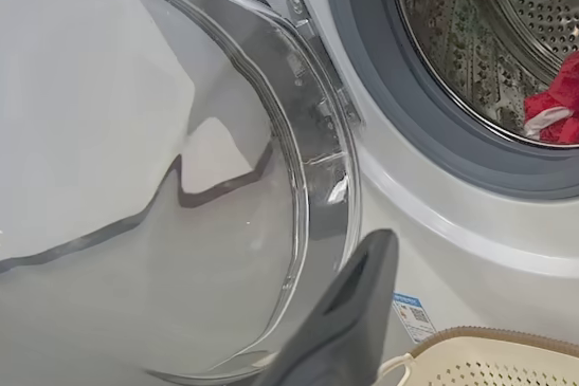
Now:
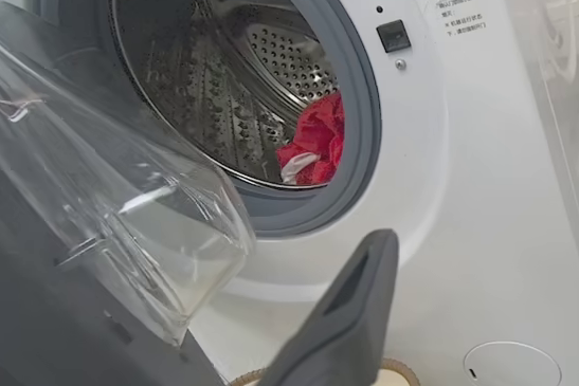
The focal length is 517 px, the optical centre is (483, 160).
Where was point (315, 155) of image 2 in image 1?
[569, 111]
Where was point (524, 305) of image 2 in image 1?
out of view
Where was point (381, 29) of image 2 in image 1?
out of view
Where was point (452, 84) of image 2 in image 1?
out of view
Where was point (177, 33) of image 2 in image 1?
out of view
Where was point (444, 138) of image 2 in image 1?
out of view
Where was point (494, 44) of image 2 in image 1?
out of view
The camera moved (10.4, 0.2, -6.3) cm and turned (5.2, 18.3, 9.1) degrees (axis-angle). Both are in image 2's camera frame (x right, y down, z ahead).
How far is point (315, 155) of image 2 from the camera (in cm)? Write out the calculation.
Same point in image 1: (569, 111)
Lens distortion: small
Without the rotation = (569, 111) rotated by (-5.2, -18.3, -9.1) degrees = (398, 159)
Disparity in x = 398 − 315 = 83 px
Pixels from centre = 398 − 483 = -85 px
Depth = (focal length × move right − pixels from centre × move ahead) / disparity = (517 × 10.4 − (-85) × (-6.3)) / 83 = (5376.8 − 535.5) / 83 = 4841.3 / 83 = 58.3 cm
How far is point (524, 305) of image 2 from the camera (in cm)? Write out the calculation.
Same point in image 1: out of view, so can't triangulate
Estimated depth ≈ 47.8 cm
